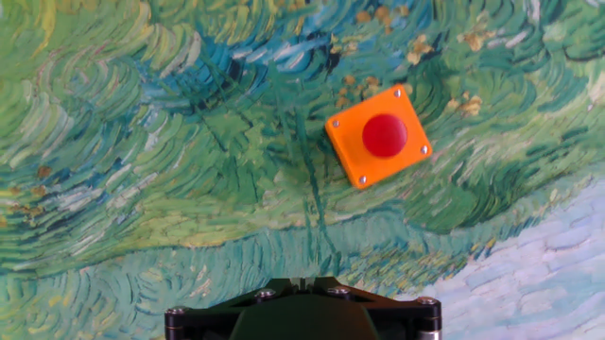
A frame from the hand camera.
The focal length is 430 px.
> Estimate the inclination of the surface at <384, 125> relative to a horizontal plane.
7°
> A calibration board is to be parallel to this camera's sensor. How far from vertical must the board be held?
88°
